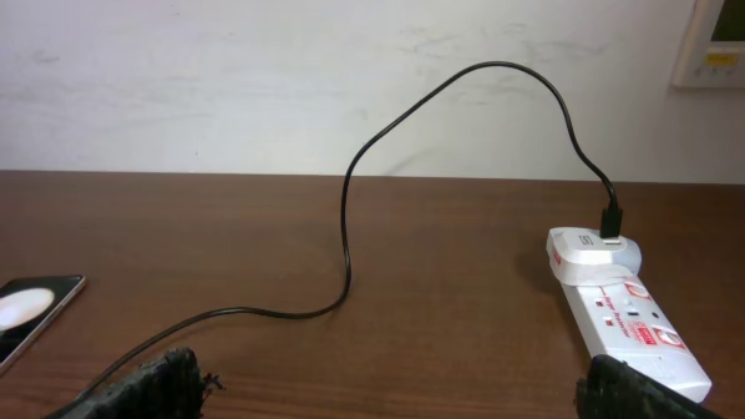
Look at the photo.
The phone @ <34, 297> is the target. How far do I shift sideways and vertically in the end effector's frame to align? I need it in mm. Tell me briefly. The gripper should go 336 mm left and 145 mm down.
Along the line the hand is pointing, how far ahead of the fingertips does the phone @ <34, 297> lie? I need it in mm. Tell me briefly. Estimated 234 mm.
